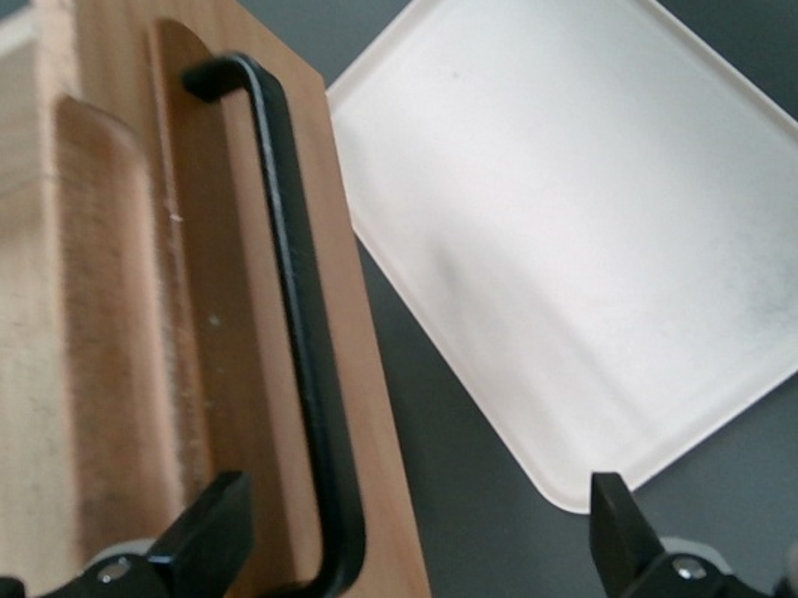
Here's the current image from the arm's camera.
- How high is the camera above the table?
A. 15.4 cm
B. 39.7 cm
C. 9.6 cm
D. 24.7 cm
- B.
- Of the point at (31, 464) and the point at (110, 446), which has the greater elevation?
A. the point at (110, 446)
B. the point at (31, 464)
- A.
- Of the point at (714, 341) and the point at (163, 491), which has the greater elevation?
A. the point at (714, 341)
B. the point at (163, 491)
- B.
